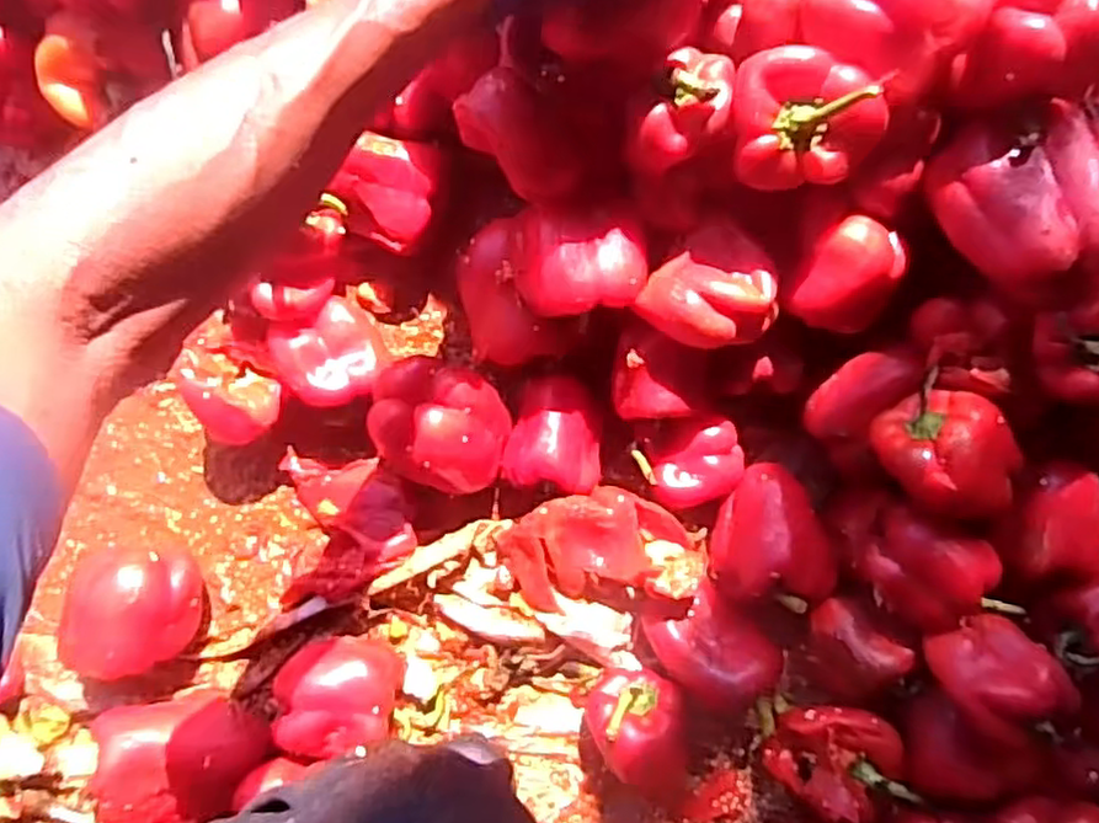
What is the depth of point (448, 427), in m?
0.563
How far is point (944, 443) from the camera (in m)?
0.491
